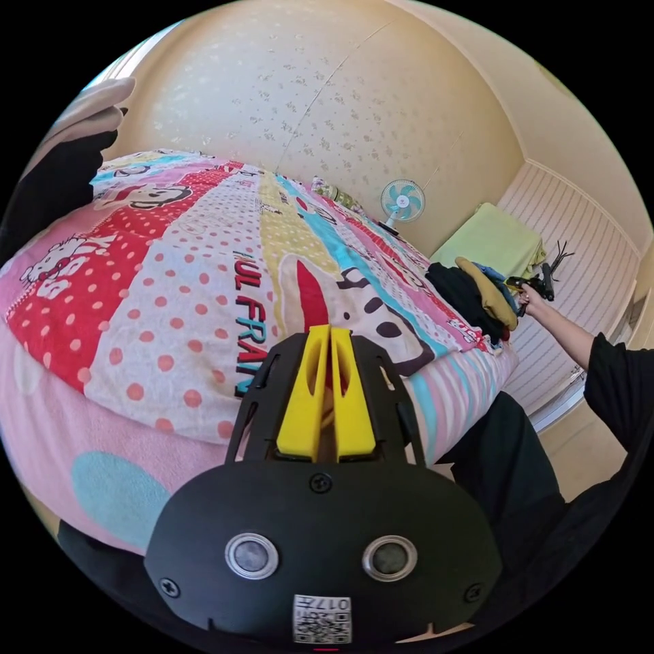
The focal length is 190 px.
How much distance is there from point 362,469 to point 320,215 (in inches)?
27.22

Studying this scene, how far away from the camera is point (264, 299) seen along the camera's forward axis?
0.510 feet

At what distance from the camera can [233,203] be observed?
1.021 ft

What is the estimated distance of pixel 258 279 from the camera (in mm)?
169

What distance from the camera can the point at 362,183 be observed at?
53.61 inches

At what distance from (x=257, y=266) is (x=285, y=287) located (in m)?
0.040

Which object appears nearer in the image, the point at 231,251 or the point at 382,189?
the point at 231,251

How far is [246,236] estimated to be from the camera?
0.236m

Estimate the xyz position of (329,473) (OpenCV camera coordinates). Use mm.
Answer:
(0, 41, 48)

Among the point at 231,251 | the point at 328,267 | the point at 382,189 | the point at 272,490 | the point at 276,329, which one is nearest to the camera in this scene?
the point at 272,490

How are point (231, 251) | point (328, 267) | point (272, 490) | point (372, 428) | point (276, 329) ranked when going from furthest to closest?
point (328, 267) > point (231, 251) > point (276, 329) > point (372, 428) > point (272, 490)

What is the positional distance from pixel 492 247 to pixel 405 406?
8.043 feet

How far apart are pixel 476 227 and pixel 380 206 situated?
122.8cm

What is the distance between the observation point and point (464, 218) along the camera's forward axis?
1757mm

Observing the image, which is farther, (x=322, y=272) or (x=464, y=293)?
(x=464, y=293)

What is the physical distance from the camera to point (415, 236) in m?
1.861

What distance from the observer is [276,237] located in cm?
28.0

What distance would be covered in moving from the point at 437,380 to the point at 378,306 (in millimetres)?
113

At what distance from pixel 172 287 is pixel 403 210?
70.33 inches

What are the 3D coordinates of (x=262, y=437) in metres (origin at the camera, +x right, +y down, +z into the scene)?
(-0.025, 0.038, 0.062)

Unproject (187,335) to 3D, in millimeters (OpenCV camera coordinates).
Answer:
(-87, 1, 98)

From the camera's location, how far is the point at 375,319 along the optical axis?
212mm

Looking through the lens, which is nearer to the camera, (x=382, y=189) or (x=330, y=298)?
(x=330, y=298)
